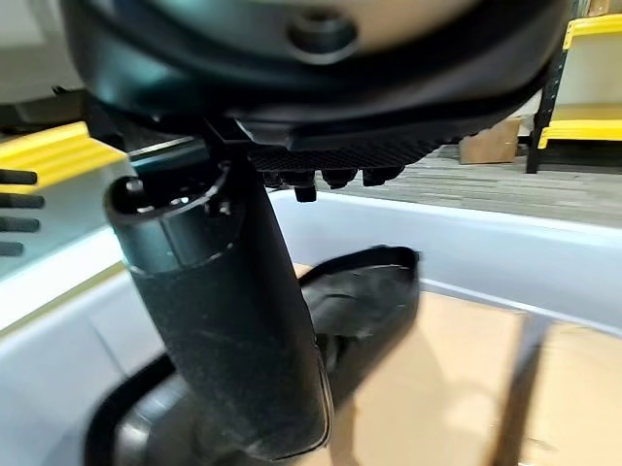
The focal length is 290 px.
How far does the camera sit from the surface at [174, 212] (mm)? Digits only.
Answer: 62
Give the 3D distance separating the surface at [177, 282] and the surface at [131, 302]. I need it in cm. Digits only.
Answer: 25.9
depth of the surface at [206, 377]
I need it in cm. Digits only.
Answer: 7.7
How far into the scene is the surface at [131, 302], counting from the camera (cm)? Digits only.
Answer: 28.2
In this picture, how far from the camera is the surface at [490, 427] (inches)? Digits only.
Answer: 7.9
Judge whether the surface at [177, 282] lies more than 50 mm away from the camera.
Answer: Yes
